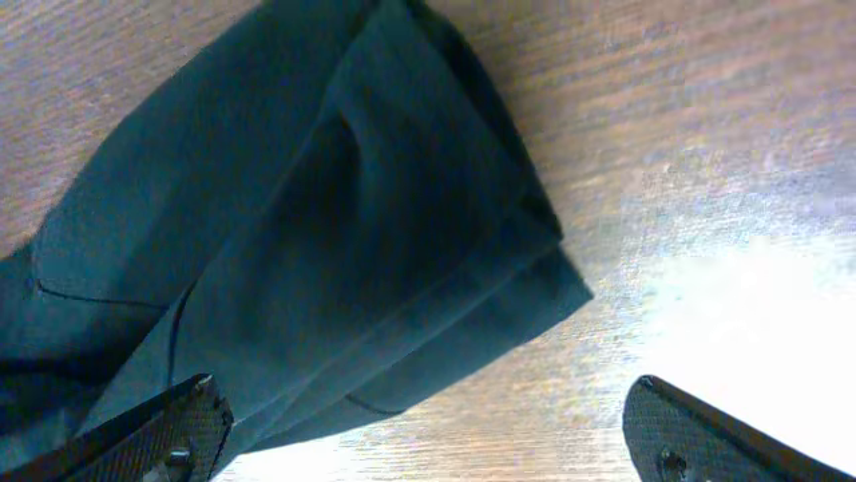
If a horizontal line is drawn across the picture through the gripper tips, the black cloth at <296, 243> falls above it.
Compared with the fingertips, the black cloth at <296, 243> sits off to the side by 42 mm to the left.
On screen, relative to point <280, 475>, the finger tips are higher.
